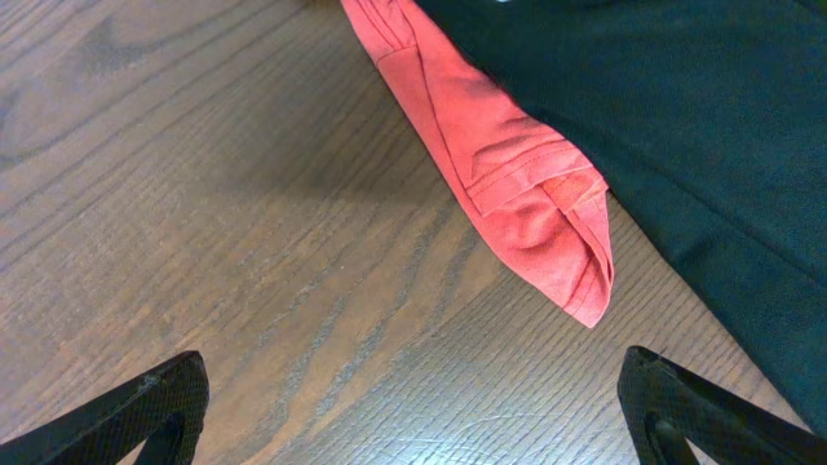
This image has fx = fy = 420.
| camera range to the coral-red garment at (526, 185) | 8.4 in |
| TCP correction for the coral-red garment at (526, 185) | 2.3 in to the right and 0.1 in up |
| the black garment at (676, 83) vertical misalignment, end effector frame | 2.0 in up |
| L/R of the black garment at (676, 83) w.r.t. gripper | Right |
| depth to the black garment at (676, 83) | 8.9 in |
